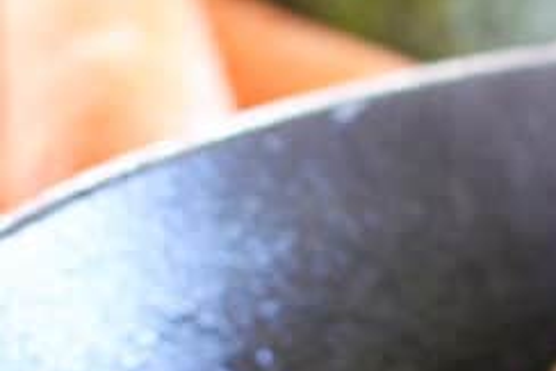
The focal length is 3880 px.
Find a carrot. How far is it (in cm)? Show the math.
Pixel: (285, 48)
Endpoints: (210, 23), (406, 67)
Size in pixels = √((406 - 210)² + (67 - 23)²) = 201 px
Real size ≈ 4.1 cm
Distance = focal length · real size / size in pixels = 3880 · 4.1 / 201 = 79.1 cm
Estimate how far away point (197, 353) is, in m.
0.625
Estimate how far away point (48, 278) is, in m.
0.596
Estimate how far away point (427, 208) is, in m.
0.650
